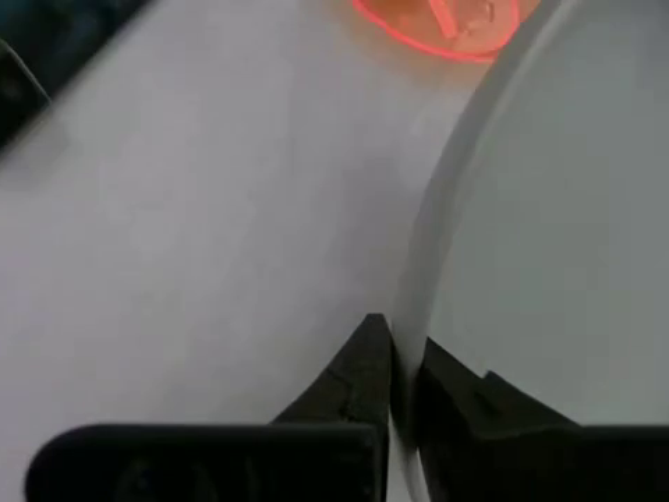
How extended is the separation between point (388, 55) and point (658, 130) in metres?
0.20

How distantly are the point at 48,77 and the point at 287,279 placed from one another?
6.54 inches

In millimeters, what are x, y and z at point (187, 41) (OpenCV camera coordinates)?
(-89, -128, 278)

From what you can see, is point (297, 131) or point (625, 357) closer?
point (625, 357)

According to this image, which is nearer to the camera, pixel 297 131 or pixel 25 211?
pixel 25 211

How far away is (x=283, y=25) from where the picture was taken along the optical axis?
0.969 ft

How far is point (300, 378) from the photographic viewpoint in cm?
21.3

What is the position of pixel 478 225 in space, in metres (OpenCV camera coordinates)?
(0.035, -0.006, 0.110)

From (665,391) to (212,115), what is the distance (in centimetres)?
25.4

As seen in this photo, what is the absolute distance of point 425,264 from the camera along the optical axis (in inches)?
3.40

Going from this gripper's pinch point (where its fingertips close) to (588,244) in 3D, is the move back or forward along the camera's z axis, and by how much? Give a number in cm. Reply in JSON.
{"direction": "forward", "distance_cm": 2.4}

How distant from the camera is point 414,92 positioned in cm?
29.1

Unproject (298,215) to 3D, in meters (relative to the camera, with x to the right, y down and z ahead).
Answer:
(-0.019, -0.019, 0.245)

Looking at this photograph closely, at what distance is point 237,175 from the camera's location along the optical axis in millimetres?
249

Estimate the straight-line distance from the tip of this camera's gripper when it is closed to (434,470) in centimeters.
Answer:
3.9

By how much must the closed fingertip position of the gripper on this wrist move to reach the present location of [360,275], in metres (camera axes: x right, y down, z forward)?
(0.000, -0.007, 0.129)

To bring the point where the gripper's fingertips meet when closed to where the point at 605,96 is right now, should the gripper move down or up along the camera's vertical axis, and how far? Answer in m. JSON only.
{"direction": "up", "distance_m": 0.060}

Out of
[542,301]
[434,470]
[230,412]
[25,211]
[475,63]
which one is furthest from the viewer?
[475,63]

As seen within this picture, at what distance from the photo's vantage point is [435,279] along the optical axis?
86mm

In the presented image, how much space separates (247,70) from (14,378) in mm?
202

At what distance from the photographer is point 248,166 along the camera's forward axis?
0.826ft

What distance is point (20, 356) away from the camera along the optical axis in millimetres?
199

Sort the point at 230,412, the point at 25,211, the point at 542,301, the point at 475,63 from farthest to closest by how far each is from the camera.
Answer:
the point at 475,63 > the point at 25,211 > the point at 230,412 > the point at 542,301

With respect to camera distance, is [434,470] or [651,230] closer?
[434,470]

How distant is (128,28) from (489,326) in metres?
0.27

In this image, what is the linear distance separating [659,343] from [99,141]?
274mm

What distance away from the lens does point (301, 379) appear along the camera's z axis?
21.3 centimetres
